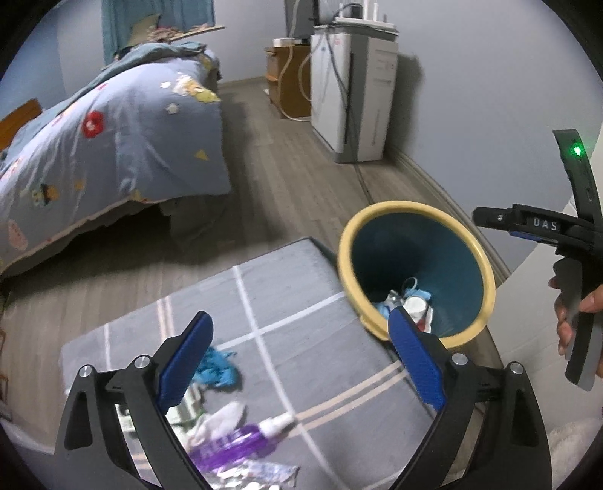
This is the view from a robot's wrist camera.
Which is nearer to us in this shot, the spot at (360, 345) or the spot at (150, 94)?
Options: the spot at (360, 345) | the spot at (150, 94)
the spot at (360, 345)
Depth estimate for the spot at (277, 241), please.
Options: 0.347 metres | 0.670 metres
0.670 metres
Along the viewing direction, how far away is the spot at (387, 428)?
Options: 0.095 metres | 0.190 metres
0.190 metres
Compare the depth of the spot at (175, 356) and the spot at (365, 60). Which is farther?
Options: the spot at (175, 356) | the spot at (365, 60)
the spot at (365, 60)
